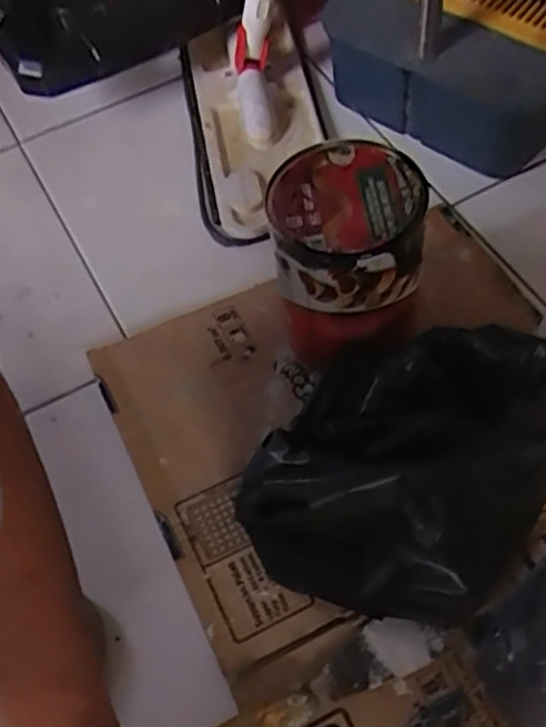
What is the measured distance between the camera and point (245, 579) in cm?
43.3

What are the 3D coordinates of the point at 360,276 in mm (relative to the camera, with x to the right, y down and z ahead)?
(52, -50, 409)

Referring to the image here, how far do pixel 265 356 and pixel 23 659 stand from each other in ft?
0.985

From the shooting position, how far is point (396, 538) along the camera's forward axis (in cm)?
37.7

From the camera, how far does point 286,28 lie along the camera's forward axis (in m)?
0.757

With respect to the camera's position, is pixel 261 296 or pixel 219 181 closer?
pixel 261 296

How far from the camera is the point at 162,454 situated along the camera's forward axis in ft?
1.603

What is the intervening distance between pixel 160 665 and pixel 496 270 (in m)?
0.385

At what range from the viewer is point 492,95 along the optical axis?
1.821ft

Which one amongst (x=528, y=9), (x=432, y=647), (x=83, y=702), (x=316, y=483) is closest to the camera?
(x=83, y=702)

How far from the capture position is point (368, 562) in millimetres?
390

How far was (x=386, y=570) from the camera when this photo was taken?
1.271ft

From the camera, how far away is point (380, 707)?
380mm

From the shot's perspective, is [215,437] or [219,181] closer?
[215,437]

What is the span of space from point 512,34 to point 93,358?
446mm

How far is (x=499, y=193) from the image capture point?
632 millimetres

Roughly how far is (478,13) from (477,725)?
569mm

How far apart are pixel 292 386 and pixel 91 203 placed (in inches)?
12.29

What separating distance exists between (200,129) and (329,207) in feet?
0.973

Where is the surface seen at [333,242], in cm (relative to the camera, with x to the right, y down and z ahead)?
(3.7, -7.2, 42.2)

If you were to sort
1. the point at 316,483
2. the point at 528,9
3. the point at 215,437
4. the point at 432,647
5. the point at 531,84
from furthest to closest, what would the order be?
the point at 528,9 > the point at 531,84 > the point at 215,437 > the point at 432,647 > the point at 316,483

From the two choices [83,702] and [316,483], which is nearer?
[83,702]

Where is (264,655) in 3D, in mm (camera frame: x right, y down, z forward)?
(-5, 179, 406)
